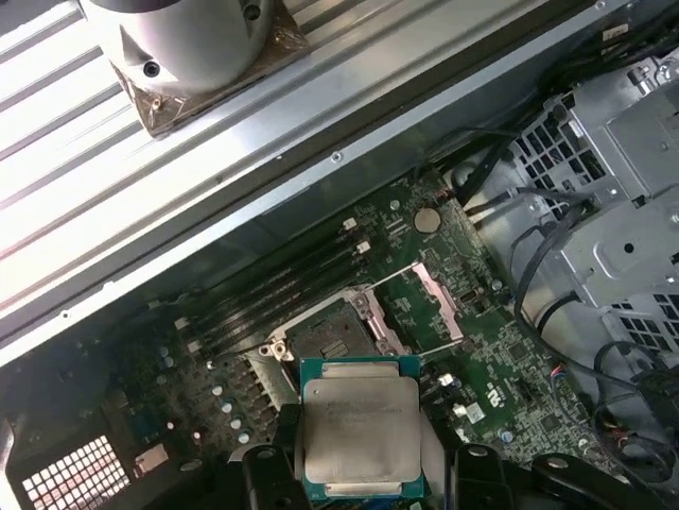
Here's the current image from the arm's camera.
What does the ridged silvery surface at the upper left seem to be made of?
Metal, probably aluminium

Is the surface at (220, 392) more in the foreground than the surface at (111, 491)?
Nope.

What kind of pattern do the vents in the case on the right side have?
They have a grid of small dark openings.

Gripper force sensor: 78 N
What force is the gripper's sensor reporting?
The gripper force sensor reads 78 N.

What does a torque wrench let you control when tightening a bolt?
How much turning force is applied

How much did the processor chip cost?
Can't tell from the photo

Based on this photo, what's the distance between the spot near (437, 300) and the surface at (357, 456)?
19.4 cm.

